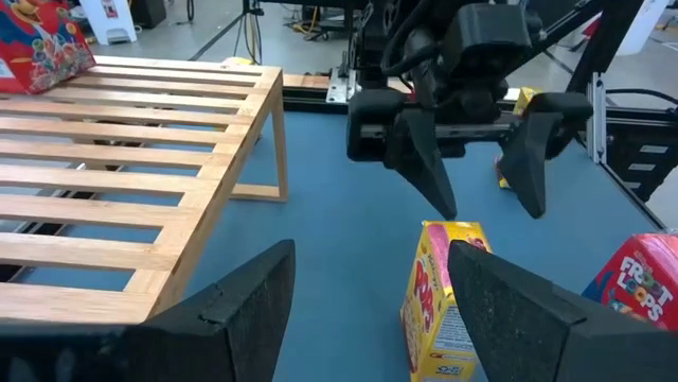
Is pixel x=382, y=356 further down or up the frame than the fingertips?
Pixel x=382, y=356 is further down in the frame.

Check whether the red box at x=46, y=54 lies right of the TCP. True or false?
False.

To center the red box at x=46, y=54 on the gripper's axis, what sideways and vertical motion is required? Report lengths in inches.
In the end effector's frame, pointing the fingers straight at the red box at x=46, y=54 calls for a shift of 10.0 in left and 2.7 in up.

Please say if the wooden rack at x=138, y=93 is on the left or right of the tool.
Looks like left.

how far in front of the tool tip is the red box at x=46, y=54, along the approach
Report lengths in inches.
About 8.0 in, forward only.

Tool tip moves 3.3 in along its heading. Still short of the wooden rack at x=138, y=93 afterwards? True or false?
True.

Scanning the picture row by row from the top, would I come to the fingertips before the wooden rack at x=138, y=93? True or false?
False.

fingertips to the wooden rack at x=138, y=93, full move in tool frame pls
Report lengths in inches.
It's 7.2 in left, 1.5 in up and 8.0 in forward in the gripper's frame.

